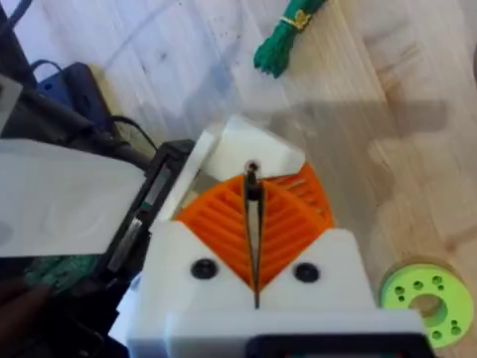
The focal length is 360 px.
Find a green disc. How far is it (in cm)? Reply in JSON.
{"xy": [420, 279], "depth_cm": 37.2}
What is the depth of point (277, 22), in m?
0.378
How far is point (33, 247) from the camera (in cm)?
18.3
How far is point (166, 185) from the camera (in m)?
0.216
